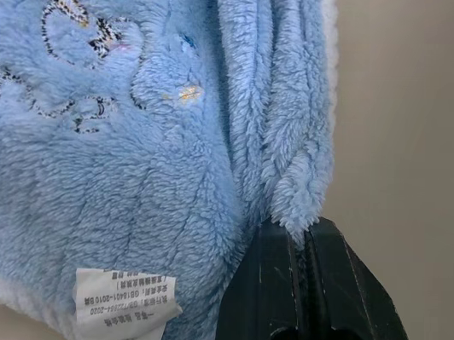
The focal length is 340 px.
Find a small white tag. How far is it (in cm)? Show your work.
Location: (125, 308)
Opposite edges: (76, 308), (174, 317)
Apparent span = sqrt((174 - 76)^2 + (317 - 308)^2) = 98 px
Actual span: about 2.3 cm
Distance from the camera = focal length * actual span / apparent span = 340 * 2.3 / 98 = 8.0 cm
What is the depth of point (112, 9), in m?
0.090
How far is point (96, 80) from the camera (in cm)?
8.7
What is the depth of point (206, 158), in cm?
8.8
